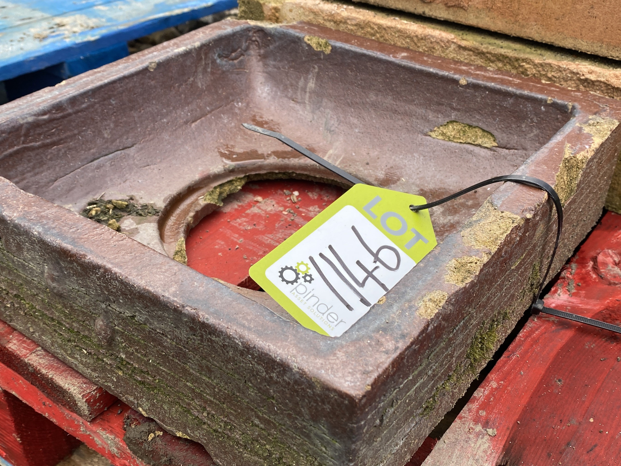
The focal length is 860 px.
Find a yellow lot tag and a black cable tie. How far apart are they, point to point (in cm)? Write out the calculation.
Yellow lot tag: at (346, 257), depth ≈ 48.5 cm
Black cable tie: at (515, 181), depth ≈ 52.8 cm
Difference in the image plane ≈ 11.8 cm
Depth difference = 52.8 - 48.5 = 4.3 cm
Distance = √(difference in the image plane² + depth difference²) = √(11.8² + 4.3²) = 12.6 cm
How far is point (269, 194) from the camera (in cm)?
75.2
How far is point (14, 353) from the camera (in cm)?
58.3
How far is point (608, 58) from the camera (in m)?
0.67
